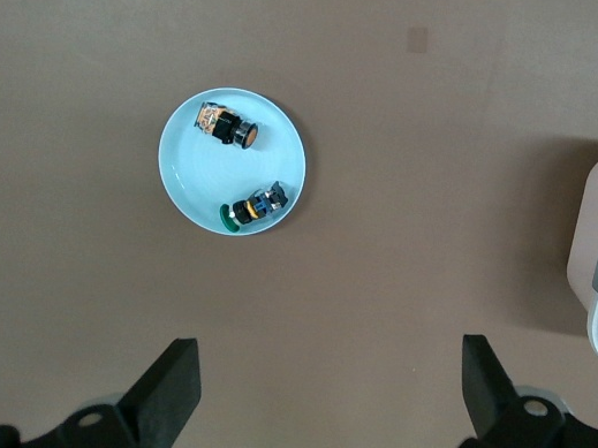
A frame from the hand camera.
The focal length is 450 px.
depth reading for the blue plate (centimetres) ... 56.9
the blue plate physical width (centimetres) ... 18.4
